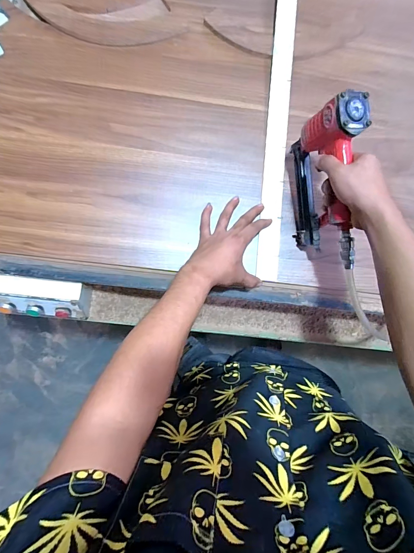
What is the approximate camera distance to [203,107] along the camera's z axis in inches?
23.63

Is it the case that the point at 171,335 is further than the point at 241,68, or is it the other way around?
the point at 241,68

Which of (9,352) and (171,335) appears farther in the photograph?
(9,352)

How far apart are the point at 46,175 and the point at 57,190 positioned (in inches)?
1.47

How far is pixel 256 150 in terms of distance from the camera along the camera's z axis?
0.595 meters

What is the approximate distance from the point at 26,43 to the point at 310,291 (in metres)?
0.754

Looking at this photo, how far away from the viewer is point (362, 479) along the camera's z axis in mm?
276

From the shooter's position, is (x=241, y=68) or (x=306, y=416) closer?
(x=306, y=416)

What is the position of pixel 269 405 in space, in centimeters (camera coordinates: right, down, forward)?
(8.1, 16.5, 38.8)

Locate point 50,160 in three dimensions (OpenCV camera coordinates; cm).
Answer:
(-30.3, -22.6, 57.9)

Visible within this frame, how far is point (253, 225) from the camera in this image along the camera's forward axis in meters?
0.548

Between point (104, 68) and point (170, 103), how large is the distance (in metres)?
0.148

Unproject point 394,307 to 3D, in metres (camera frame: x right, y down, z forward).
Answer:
(0.233, 0.039, 0.365)

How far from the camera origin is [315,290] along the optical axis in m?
0.589

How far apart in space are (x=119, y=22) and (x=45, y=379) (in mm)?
1449

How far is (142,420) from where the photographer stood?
0.362 meters

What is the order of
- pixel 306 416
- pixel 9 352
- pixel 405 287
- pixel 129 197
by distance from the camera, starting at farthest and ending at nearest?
pixel 9 352
pixel 129 197
pixel 306 416
pixel 405 287

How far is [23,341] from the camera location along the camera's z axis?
1457 millimetres

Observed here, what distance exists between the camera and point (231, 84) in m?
0.602

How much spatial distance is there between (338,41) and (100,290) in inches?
29.21

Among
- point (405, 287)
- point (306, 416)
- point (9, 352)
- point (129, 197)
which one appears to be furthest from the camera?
point (9, 352)

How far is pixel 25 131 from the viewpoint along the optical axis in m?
0.583

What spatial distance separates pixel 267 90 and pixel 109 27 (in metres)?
0.346
